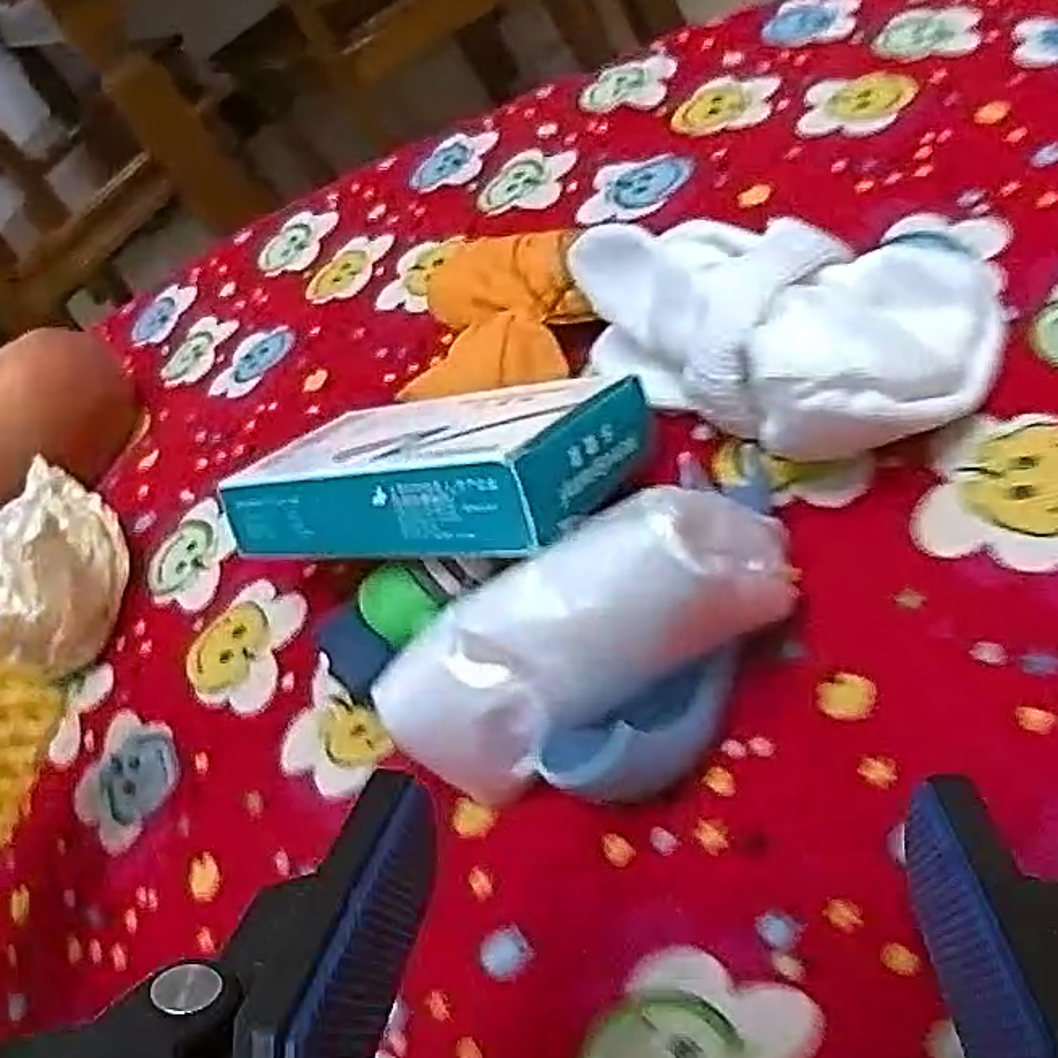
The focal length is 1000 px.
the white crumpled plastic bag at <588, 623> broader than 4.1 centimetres Nope.
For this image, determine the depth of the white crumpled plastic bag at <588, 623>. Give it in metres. The camera is 0.154 metres from the white crumpled plastic bag at <588, 623>.
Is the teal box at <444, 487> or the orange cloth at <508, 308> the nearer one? It looks like the teal box is nearer.
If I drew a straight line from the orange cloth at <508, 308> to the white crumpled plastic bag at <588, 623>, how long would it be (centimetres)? Roughly 12.1 centimetres.
